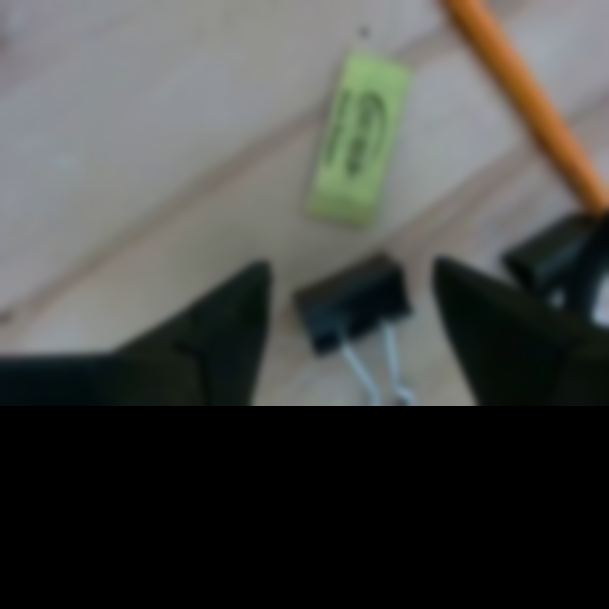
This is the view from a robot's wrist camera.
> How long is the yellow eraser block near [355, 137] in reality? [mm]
48 millimetres
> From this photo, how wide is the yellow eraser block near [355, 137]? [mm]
20 millimetres
